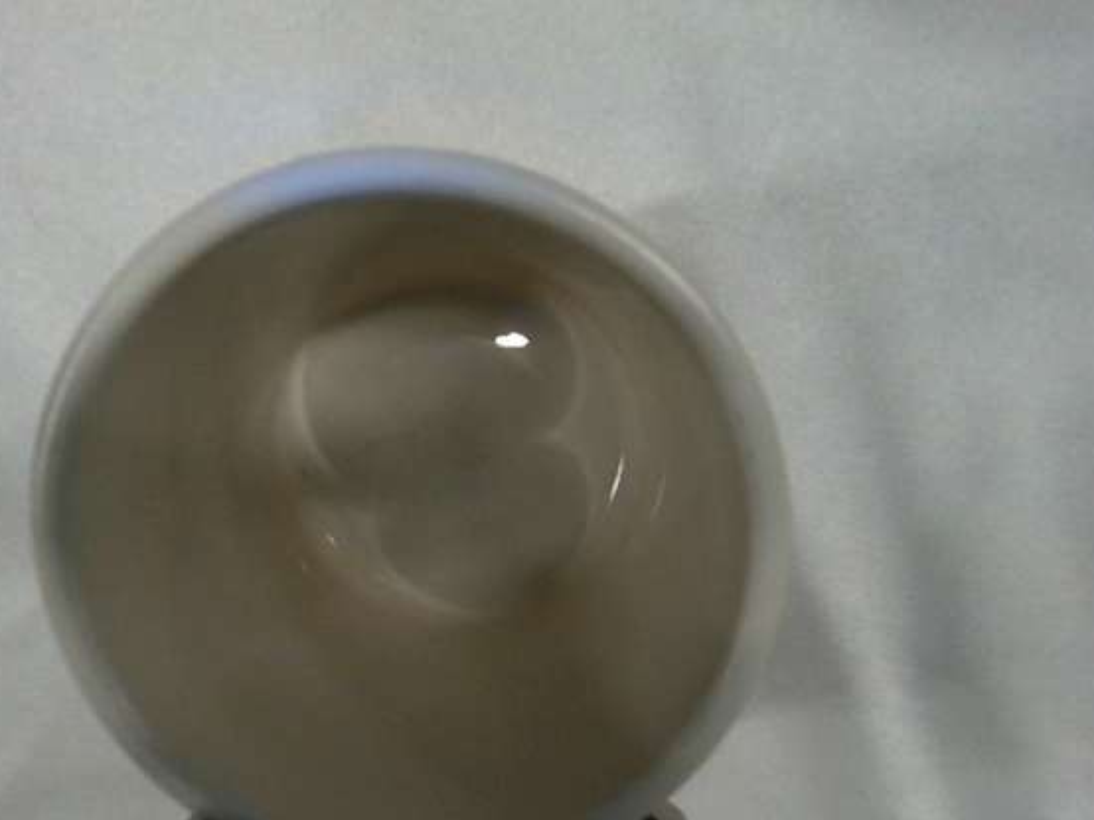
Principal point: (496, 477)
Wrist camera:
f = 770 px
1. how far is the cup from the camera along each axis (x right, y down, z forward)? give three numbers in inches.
(-0.7, 0.4, 6.9)
